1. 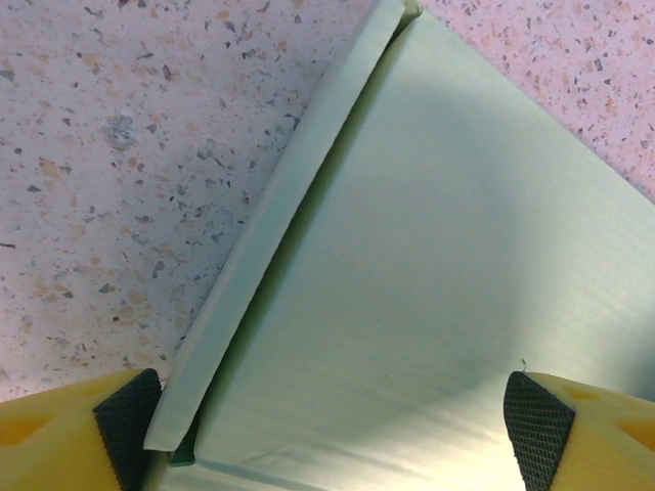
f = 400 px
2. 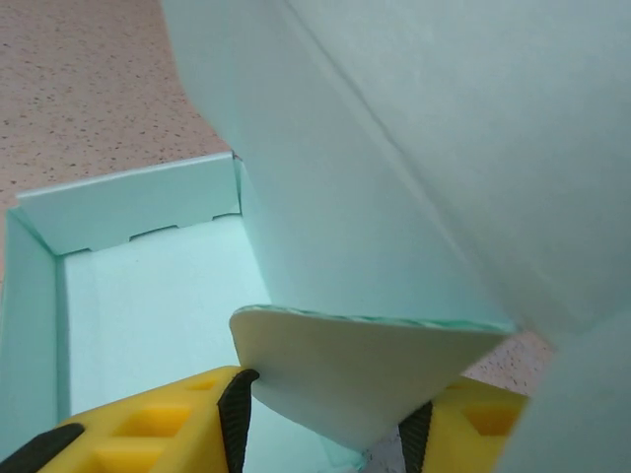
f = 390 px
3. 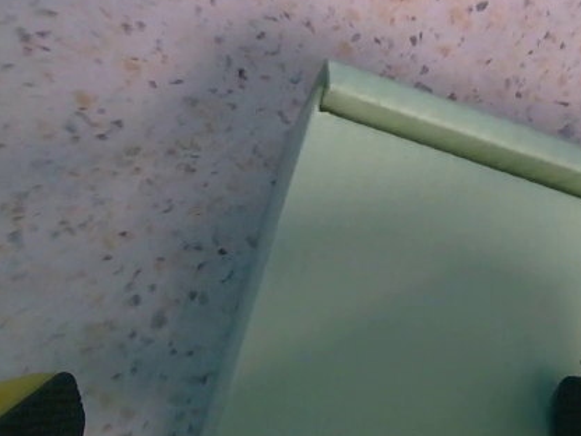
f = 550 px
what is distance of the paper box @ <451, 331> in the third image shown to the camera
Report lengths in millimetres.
About 88 millimeters.
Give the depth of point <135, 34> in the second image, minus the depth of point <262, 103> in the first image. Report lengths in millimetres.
298 millimeters.
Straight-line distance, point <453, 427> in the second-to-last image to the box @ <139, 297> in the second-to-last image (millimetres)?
About 182 millimeters.
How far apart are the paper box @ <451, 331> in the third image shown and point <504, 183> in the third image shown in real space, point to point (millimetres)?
About 27 millimeters.
